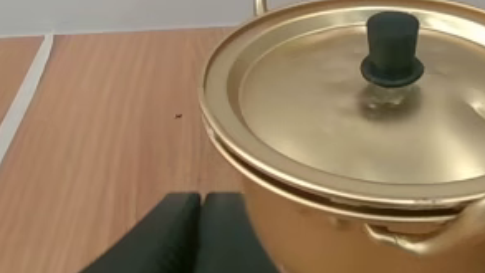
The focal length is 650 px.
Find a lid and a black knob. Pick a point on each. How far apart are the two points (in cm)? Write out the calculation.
Lid: at (424, 106), depth ≈ 26.6 cm
Black knob: at (391, 65), depth ≈ 27.6 cm
Difference in the image plane ≈ 2.1 cm
Depth difference = 27.6 - 26.6 = 1.0 cm
Straight-line distance = sqrt(difference in the image plane^2 + depth difference^2) = sqrt(2.1^2 + 1.0^2) = 2.3 cm
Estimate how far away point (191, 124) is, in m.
0.389
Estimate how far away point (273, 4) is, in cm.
49.3
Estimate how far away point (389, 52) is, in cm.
27.2
